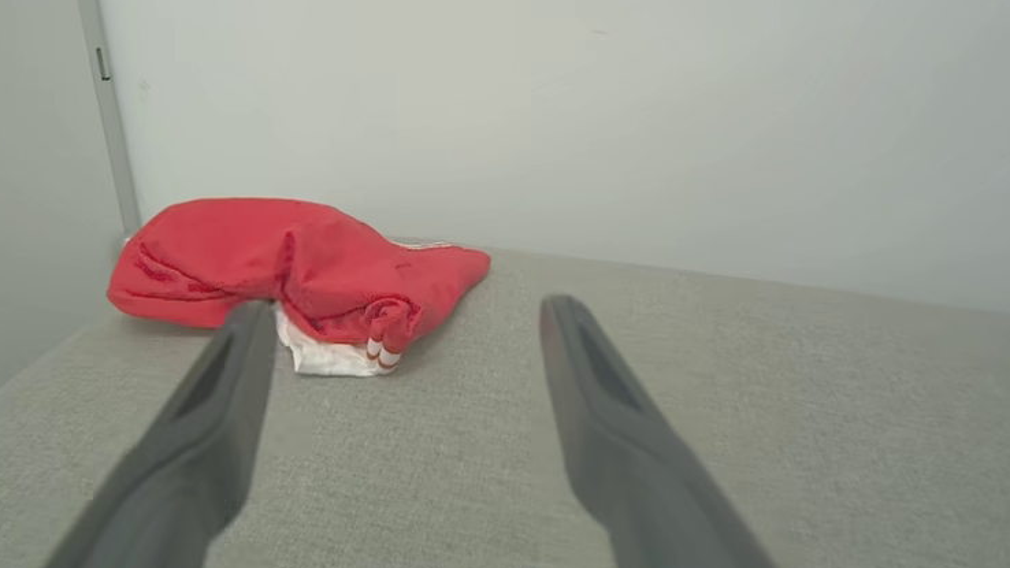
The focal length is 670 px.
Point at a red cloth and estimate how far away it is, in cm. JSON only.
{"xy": [221, 252], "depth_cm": 42.2}
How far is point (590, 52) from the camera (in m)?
0.645
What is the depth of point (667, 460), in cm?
7.2
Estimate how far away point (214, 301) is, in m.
0.414
